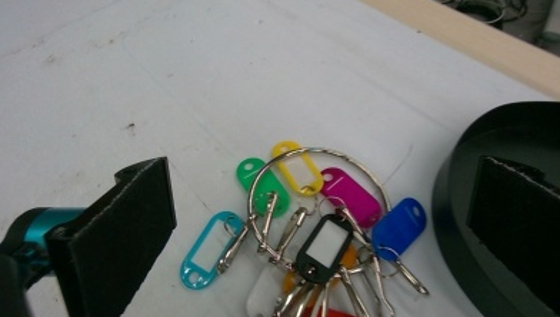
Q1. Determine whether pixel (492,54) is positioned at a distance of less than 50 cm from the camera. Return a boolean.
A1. true

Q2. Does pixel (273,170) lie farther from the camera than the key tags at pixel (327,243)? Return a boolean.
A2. true

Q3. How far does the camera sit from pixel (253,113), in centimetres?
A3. ~23.9 cm

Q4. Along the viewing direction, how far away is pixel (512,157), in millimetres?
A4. ~204 mm

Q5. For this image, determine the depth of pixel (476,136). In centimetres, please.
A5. ~21.1 cm

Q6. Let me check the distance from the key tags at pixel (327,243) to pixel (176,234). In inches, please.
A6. ~3.6 in

